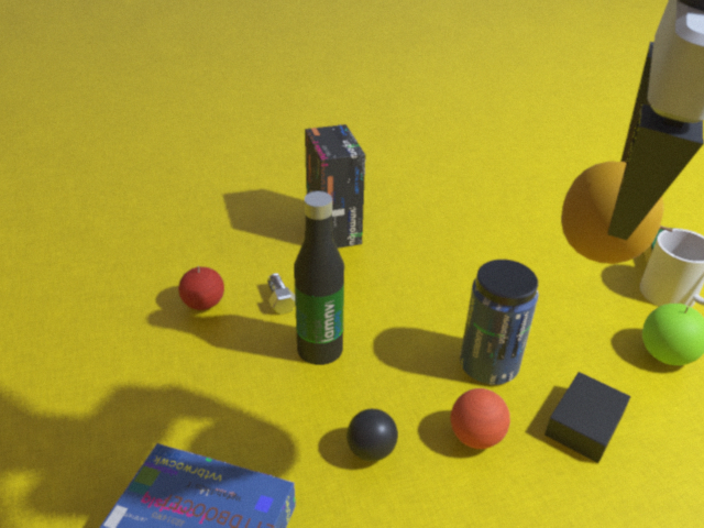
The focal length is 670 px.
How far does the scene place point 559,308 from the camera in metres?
0.941

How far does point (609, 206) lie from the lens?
459mm

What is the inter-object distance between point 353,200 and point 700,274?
0.502 meters

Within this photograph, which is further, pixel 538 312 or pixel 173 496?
pixel 538 312

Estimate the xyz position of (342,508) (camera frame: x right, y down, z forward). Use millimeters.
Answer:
(-9, 254, 691)

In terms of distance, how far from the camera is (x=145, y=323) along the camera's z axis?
0.902 meters

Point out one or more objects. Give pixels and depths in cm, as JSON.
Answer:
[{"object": "jar", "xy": [498, 320], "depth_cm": 75.4}, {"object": "box", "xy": [587, 416], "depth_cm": 74.7}]

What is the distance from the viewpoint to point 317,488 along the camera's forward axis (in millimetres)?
709

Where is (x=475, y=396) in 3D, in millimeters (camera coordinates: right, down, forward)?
(136, 146, 726)

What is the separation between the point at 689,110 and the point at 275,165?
938 mm

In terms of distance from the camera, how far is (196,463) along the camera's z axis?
682 mm

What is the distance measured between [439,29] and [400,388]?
1324 millimetres

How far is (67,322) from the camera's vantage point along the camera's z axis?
0.901m

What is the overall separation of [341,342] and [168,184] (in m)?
0.508

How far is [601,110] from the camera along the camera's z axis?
1465mm

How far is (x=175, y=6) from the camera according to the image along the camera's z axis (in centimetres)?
192.5

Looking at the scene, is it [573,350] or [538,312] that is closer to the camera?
[573,350]

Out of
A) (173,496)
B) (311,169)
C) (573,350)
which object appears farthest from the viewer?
(311,169)
